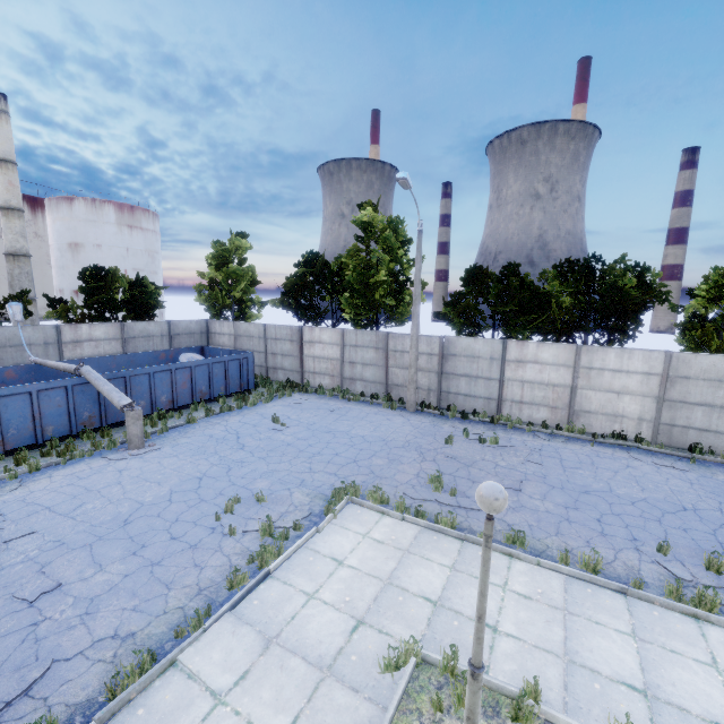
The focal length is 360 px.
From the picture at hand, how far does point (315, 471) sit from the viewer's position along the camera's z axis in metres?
11.3

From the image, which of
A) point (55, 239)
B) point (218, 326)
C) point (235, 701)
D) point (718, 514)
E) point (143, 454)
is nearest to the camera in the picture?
point (235, 701)

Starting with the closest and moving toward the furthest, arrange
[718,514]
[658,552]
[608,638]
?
[608,638] < [658,552] < [718,514]

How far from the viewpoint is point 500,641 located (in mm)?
5750

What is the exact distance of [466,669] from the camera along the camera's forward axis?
516cm

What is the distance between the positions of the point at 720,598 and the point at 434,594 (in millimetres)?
4980

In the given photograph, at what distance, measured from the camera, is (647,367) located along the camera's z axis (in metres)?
14.1

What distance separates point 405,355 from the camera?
18.8 m

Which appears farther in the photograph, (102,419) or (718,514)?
(102,419)

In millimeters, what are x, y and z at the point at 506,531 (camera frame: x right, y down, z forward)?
(3418, 4008, 8578)

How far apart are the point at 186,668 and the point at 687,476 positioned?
14.5 metres

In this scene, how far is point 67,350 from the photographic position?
61.6ft

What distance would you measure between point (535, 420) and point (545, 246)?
3016 inches

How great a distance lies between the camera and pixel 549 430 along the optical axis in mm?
15227

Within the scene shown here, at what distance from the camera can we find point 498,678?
17.0 ft

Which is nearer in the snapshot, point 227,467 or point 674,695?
point 674,695

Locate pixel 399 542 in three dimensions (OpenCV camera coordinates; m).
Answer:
(0.84, 4.02, 8.07)

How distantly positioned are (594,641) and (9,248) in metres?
55.8

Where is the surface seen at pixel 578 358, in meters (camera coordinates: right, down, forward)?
(9.04, -0.17, 15.10)

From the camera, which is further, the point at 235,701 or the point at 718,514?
the point at 718,514

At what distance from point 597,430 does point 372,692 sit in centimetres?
1419

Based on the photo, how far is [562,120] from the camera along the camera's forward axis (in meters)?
75.7

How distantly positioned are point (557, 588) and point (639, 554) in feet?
8.38
